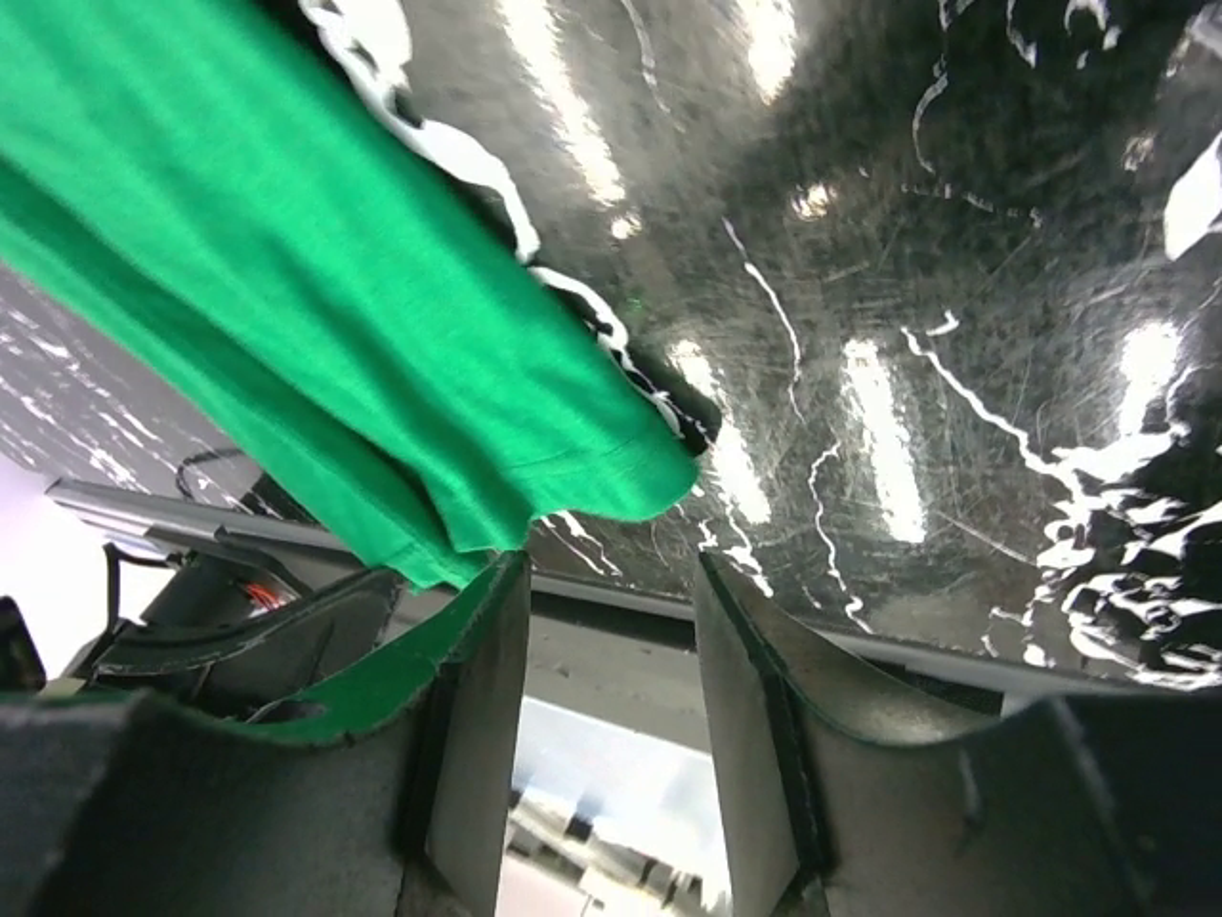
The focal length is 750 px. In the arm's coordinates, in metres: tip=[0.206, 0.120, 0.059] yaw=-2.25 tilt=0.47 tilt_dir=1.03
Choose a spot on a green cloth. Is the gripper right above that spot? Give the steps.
Green cloth: pixel (205, 195)
Going straight down, the gripper lands at: (709, 389)
Error right in the image ≈ -0.136 m
Error up in the image ≈ 0.022 m
Image right, in the arm's axes = (cos(yaw), sin(yaw)) = (cos(-2.25), sin(-2.25)) = (-0.628, -0.778)
Image up, in the arm's axes = (-sin(yaw), cos(yaw)) = (0.778, -0.628)
Move = error right × image right + error up × image up = -0.136 × (-0.628, -0.778) + 0.022 × (0.778, -0.628) = (0.103, 0.092) m
New position = tip + move = (0.206, 0.120) + (0.103, 0.092) = (0.309, 0.212) m
Length of the move = √(0.103² + 0.092²) = 0.138 m
Lined up (within 0.02 m)? 0.138 ≥ 0.02, so no
